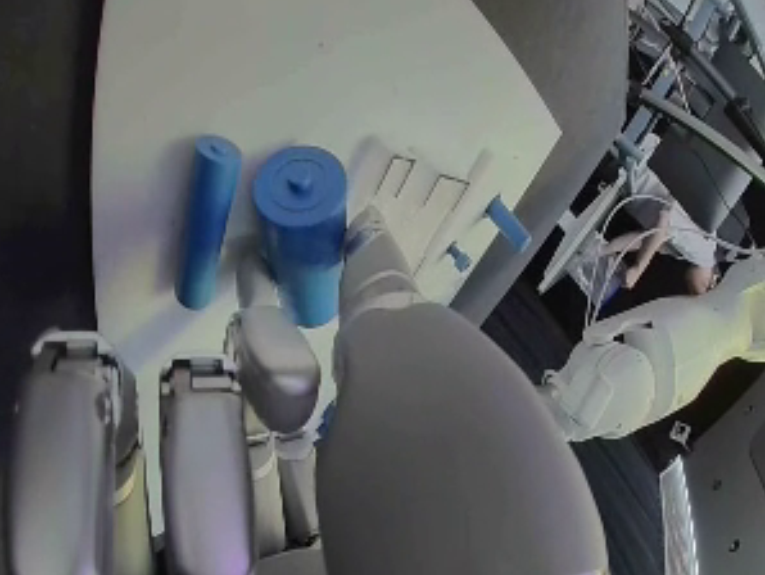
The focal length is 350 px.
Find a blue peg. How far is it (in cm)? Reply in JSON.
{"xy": [206, 219], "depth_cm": 10.0}
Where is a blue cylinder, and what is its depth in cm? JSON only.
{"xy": [306, 229], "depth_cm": 10.6}
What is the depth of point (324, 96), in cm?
11.2
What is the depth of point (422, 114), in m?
0.149
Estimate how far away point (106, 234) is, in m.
0.092
